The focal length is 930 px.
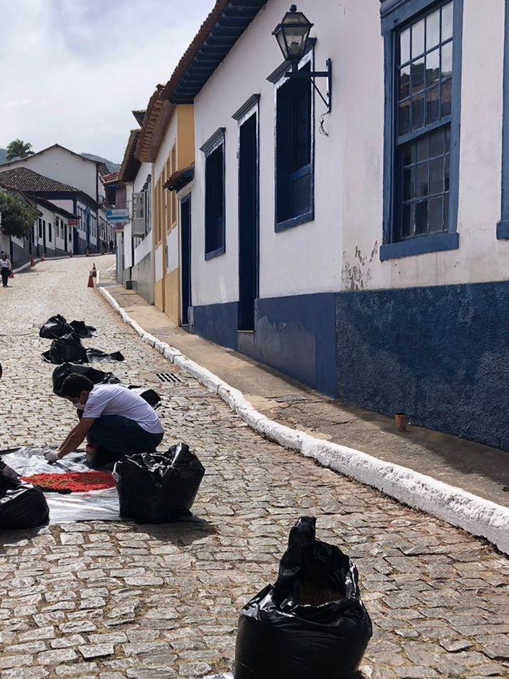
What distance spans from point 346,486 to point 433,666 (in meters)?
3.25

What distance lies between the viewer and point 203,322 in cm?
1816

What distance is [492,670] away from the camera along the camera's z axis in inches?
151

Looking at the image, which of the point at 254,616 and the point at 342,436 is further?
the point at 342,436

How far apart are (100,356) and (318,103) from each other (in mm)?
5001

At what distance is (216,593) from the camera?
4.77 metres

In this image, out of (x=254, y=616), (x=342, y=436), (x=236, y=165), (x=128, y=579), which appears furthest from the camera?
(x=236, y=165)

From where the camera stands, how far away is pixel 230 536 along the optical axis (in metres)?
5.81

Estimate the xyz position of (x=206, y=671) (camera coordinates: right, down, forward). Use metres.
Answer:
(-0.19, 1.37, 3.76)

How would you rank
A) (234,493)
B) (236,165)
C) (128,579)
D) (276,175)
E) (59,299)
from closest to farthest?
1. (128,579)
2. (234,493)
3. (276,175)
4. (236,165)
5. (59,299)

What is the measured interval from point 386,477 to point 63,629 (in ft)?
10.5

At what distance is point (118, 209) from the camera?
148ft

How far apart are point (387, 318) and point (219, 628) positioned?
213 inches

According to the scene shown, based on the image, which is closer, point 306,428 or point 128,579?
point 128,579

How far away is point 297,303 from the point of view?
11811 mm

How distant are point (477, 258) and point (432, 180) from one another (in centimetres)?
128

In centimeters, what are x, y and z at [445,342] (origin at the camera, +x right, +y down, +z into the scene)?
(163, 3, 818)

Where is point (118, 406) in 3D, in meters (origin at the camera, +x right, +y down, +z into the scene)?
(-1.10, 0.54, 7.49)

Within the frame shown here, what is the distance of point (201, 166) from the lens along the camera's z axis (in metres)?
18.7

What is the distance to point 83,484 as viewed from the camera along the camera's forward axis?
23.2 feet

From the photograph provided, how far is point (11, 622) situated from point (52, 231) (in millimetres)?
66860

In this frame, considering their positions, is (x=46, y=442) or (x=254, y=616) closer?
(x=254, y=616)

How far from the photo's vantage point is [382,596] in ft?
15.5
